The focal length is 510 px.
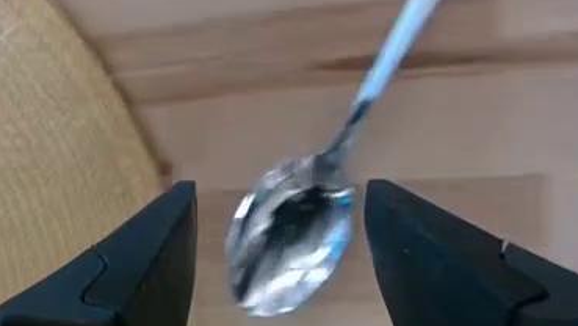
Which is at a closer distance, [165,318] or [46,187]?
[165,318]

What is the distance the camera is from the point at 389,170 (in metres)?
0.18

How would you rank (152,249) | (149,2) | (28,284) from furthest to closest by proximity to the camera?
1. (28,284)
2. (149,2)
3. (152,249)

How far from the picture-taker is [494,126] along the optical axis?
0.18 m

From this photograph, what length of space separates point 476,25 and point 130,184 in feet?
0.43

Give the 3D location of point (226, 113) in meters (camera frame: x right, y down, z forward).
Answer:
(-0.022, -0.018, 0.180)

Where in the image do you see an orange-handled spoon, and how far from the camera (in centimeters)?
(285,245), 18.2 centimeters

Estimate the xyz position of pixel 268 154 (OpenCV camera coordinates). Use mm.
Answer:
(-8, -3, 183)

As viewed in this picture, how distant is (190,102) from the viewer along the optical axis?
17.9cm

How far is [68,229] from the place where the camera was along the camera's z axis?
0.623 feet

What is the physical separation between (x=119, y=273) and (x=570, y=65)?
163 millimetres

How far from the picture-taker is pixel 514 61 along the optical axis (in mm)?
172

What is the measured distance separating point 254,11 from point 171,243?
0.364 ft

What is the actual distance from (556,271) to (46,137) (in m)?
0.17

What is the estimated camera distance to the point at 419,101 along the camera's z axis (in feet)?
0.58

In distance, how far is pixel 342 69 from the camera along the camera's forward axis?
0.571 ft

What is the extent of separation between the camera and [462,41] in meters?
0.17

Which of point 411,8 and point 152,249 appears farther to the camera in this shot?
point 411,8
